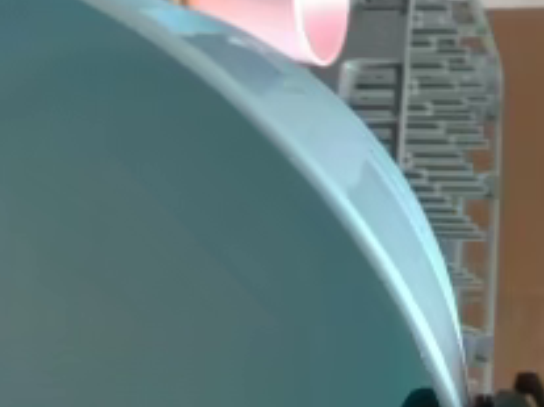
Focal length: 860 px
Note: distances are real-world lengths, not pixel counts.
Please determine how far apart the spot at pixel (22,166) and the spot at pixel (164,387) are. 4 cm
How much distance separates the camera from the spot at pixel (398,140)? 55 cm
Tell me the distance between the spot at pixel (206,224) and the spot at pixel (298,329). 2 cm
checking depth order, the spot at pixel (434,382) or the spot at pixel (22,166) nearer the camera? the spot at pixel (434,382)
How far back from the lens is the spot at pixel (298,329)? 13 cm
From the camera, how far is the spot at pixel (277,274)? 13 cm
